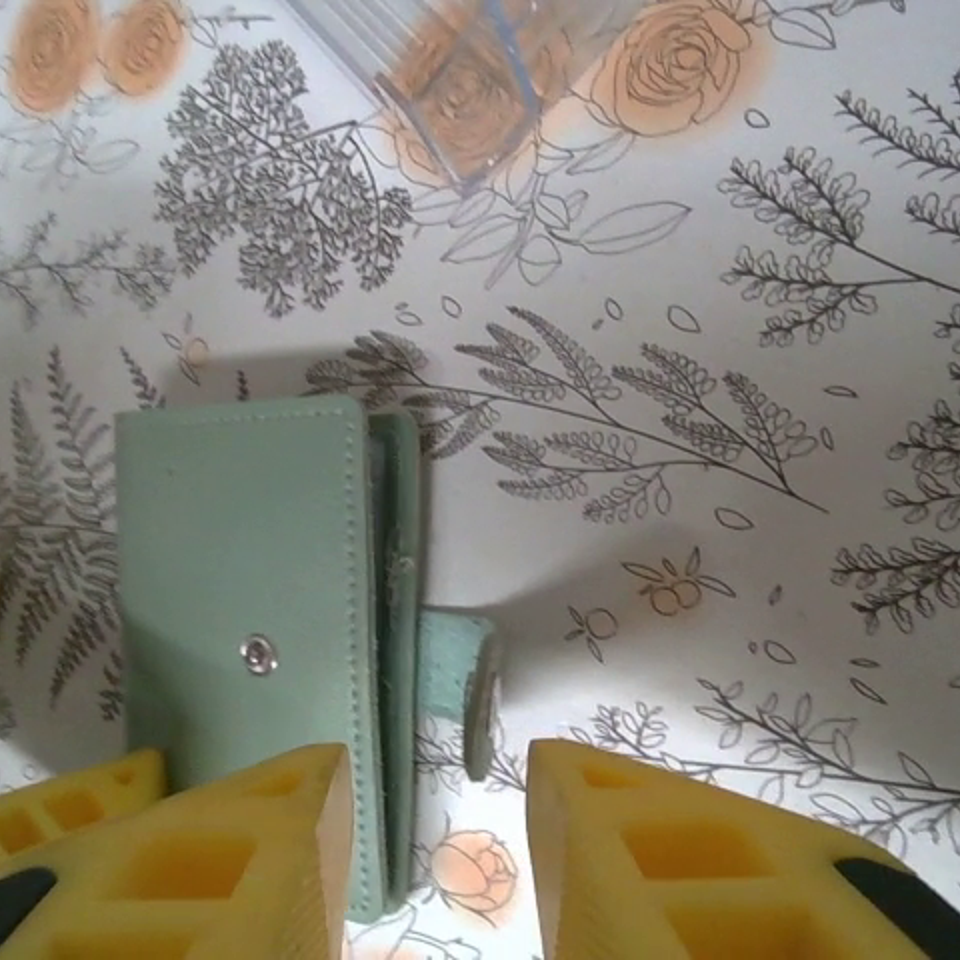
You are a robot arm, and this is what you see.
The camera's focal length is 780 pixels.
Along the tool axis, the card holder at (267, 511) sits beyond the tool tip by 7.5 cm.
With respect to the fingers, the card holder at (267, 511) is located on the left.
